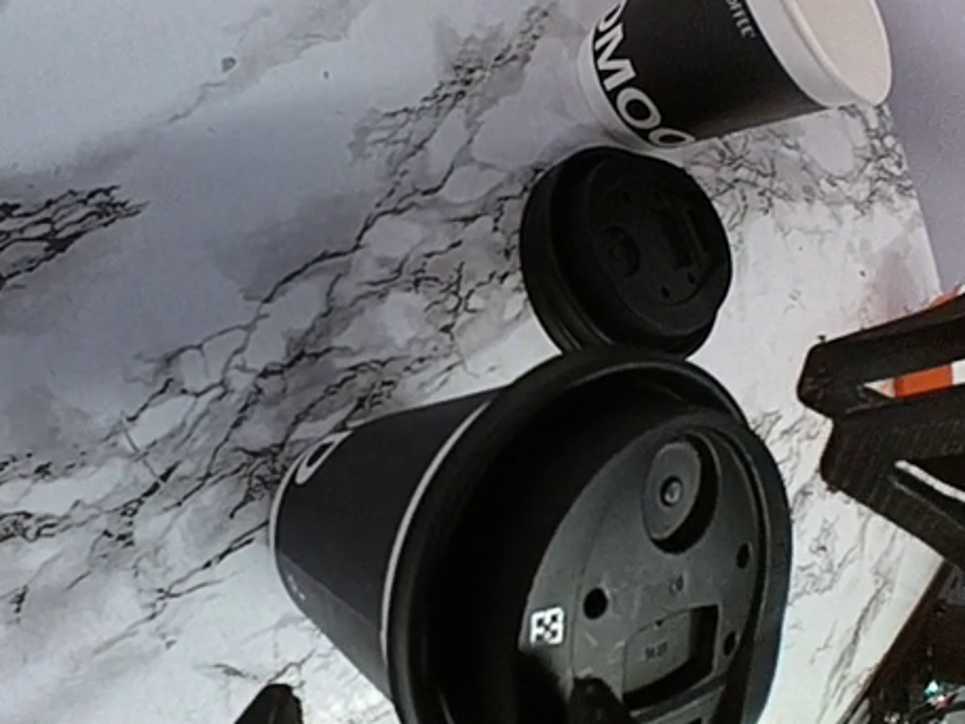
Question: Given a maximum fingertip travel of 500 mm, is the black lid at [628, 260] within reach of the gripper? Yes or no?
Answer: yes

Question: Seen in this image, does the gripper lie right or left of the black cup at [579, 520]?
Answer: left

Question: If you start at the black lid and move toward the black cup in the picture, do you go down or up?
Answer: down

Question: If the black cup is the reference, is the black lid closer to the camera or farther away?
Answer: farther

